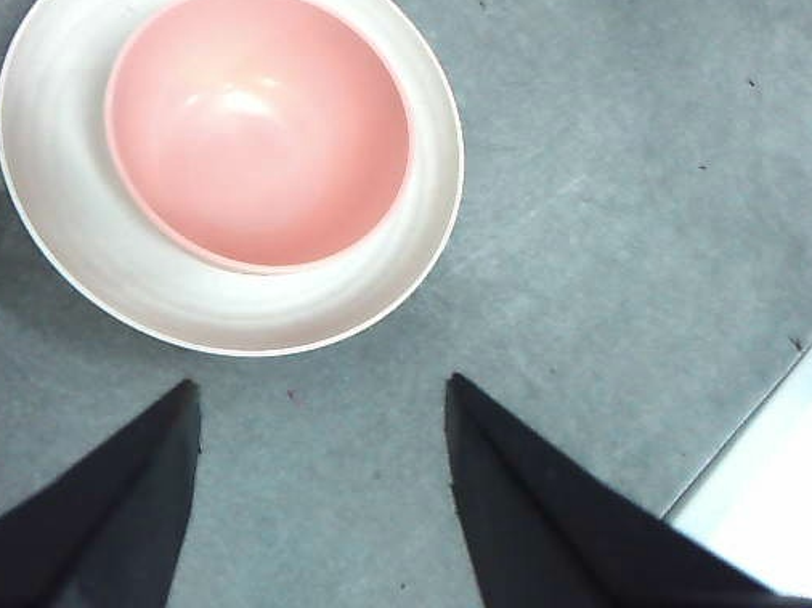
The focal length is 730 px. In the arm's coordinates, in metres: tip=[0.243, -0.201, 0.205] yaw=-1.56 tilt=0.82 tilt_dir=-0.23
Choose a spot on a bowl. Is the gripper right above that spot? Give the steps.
Bowl: pixel (257, 122)
Where the gripper would land: (213, 490)
Error right in the image ~ 0.010 m
Error up in the image ~ 0.160 m
Image right, in the arm's axes = (cos(yaw), sin(yaw)) = (cos(-1.56), sin(-1.56)) = (0.011, -1.000)
Image up, in the arm's axes = (-sin(yaw), cos(yaw)) = (1.000, 0.011)
Move = error right * image right + error up * image up = 0.010 * (0.011, -1.000) + 0.160 * (1.000, 0.011) = (0.160, -0.008) m
New position = tip + move = (0.243, -0.201) + (0.160, -0.008) = (0.403, -0.209) m
Length of the move = sqrt(0.160**2 + (-0.008)**2) = 0.160 m
Lined up (within 0.02 m)? 0.160 >= 0.02, so no
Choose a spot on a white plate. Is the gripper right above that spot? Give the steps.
White plate: pixel (76, 207)
Where the gripper would land: (213, 490)
Error right in the image ~ -0.063 m
Error up in the image ~ 0.104 m
Image right, in the arm's axes = (cos(yaw), sin(yaw)) = (cos(-1.56), sin(-1.56)) = (0.011, -1.000)
Image up, in the arm's axes = (-sin(yaw), cos(yaw)) = (1.000, 0.011)
Move = error right * image right + error up * image up = -0.063 * (0.011, -1.000) + 0.104 * (1.000, 0.011) = (0.103, 0.064) m
New position = tip + move = (0.243, -0.201) + (0.103, 0.064) = (0.346, -0.137) m
Length of the move = sqrt(0.103**2 + 0.064**2) = 0.121 m
Lined up (within 0.02 m)? 0.121 >= 0.02, so no
